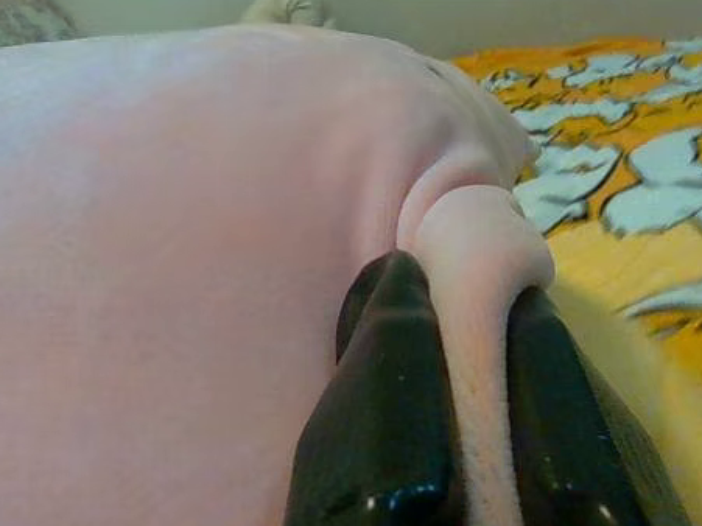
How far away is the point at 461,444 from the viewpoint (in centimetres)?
6.1

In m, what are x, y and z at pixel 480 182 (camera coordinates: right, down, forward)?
(0.023, -0.014, 0.112)

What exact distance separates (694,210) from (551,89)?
1.929ft

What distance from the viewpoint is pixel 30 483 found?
8.5 centimetres

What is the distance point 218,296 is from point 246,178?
0.02 m

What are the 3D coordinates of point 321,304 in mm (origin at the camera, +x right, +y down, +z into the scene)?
(-5, 7, 106)

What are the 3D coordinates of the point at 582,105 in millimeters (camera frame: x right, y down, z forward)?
(347, -236, 916)

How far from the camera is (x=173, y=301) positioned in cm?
10.1

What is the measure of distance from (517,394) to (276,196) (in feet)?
0.21

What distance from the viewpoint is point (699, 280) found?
424mm

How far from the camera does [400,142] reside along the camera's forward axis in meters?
0.12

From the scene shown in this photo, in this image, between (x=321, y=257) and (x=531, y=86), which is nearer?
(x=321, y=257)

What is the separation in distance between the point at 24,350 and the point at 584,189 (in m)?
0.61

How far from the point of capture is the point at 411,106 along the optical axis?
0.405 ft

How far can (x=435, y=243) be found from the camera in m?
0.09

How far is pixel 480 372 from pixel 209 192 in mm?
66

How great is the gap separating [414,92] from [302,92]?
0.075ft

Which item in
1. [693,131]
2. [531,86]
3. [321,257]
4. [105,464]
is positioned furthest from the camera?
[531,86]

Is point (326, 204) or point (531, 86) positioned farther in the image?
point (531, 86)

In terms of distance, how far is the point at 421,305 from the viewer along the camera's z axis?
0.07m

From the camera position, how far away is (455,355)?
6.7cm

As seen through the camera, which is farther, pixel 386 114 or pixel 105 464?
pixel 386 114

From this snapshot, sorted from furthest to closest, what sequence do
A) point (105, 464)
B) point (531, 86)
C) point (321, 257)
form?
1. point (531, 86)
2. point (321, 257)
3. point (105, 464)
